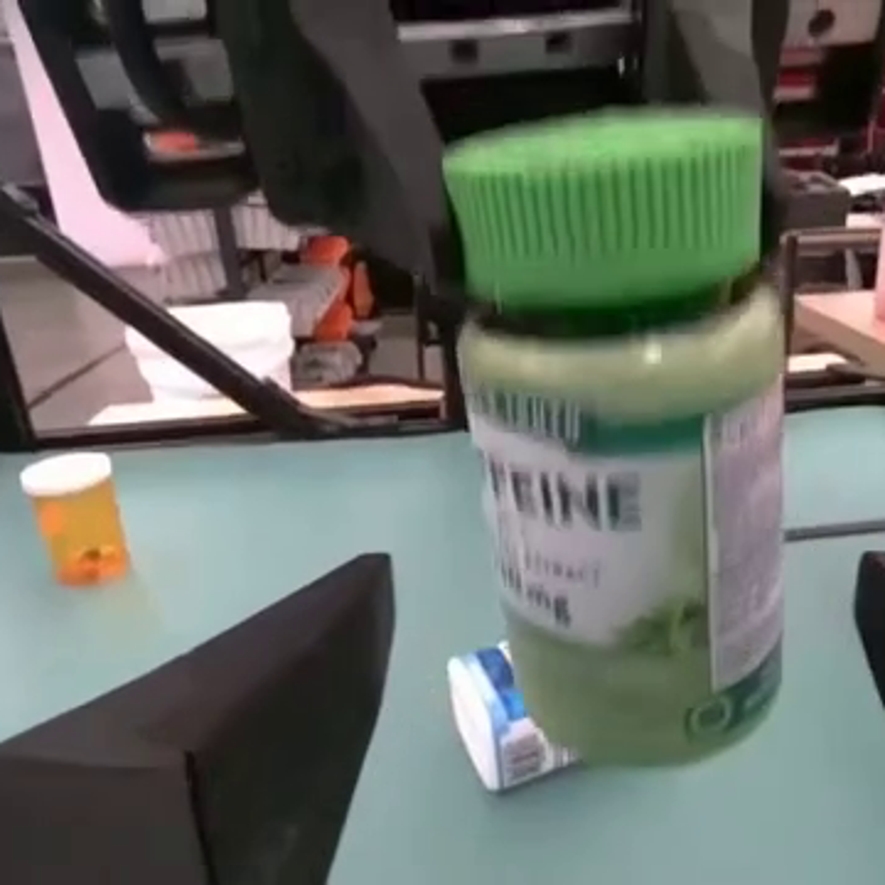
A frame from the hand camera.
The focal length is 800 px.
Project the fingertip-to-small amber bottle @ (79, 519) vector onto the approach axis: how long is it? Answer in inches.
12.1 inches

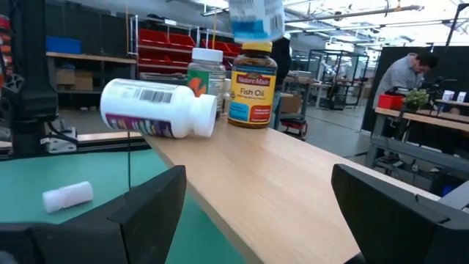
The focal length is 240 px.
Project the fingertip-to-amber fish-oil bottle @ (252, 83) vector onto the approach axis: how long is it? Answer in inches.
10.7 inches

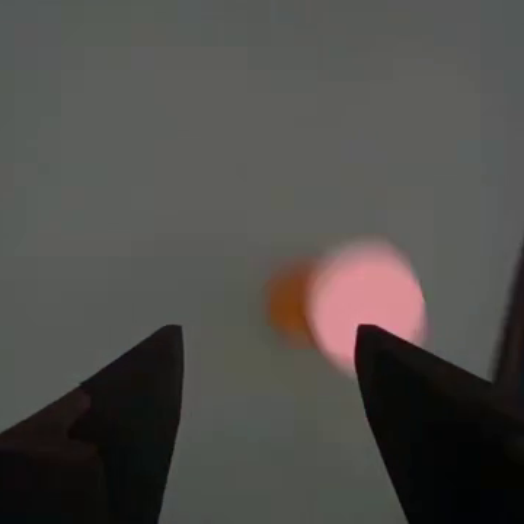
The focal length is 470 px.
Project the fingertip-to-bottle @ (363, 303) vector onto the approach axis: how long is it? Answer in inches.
3.0 inches

